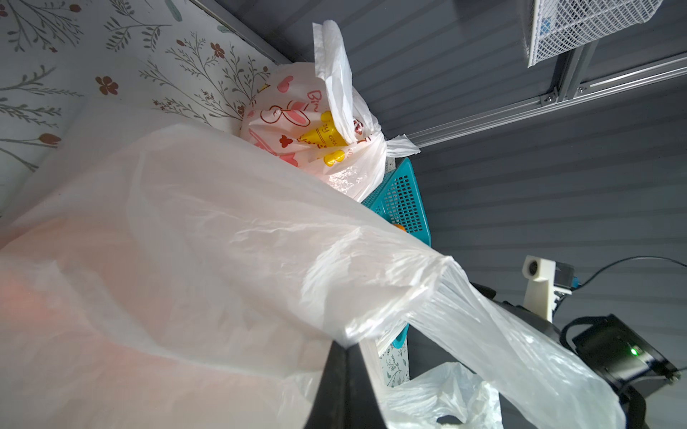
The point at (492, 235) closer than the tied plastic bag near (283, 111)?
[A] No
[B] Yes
[A]
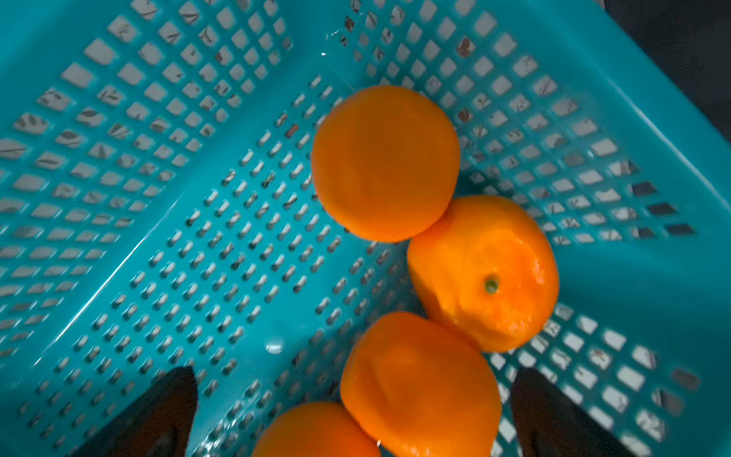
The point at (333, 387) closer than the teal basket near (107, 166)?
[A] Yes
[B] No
[B]
